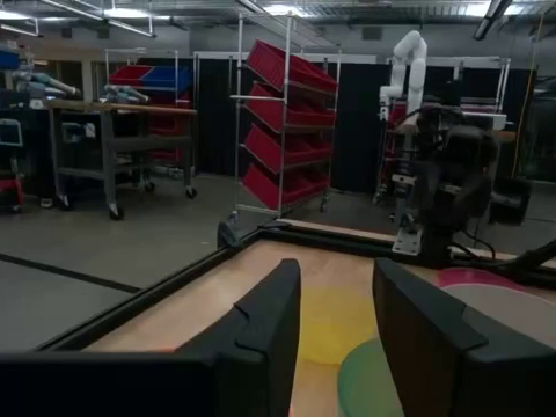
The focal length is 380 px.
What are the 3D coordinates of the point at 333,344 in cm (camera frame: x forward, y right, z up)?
(44.3, 6.6, -16.3)

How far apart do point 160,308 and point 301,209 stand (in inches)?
132.12

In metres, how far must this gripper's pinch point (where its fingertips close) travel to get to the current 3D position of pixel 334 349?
0.358

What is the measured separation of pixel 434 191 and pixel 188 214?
11.099 ft

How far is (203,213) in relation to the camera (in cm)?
377.5

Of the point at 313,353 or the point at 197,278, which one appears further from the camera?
the point at 197,278

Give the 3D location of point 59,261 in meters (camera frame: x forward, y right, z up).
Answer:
(2.535, -1.415, -0.344)

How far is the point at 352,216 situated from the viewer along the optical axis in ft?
11.716

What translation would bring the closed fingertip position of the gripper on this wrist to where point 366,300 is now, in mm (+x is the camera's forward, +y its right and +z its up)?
(448, 116, -119)

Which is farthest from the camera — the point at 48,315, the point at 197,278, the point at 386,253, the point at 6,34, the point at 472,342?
the point at 6,34

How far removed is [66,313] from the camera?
192.1 cm

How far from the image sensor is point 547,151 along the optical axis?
4.749 meters

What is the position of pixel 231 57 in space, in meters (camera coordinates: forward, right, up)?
(5.097, -0.619, 2.028)

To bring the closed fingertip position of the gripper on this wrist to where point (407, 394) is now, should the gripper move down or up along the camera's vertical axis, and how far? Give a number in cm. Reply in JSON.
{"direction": "down", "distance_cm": 2.1}

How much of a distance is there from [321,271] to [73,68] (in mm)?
5697

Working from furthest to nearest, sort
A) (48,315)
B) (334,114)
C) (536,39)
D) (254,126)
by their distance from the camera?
(536,39) > (334,114) > (254,126) > (48,315)

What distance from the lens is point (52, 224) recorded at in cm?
324.8

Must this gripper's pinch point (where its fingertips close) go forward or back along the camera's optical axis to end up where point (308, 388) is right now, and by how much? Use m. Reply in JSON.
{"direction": "forward", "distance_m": 0.262}

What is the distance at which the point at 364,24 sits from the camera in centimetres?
497.8

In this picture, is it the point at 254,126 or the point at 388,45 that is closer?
the point at 254,126

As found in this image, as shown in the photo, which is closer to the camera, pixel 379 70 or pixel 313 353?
pixel 313 353

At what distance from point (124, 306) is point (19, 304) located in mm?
1917

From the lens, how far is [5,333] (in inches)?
69.15

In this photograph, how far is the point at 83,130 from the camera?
377.2cm

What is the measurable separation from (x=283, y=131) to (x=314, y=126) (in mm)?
600

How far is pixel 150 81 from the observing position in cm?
534.4

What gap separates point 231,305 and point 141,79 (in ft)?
18.014
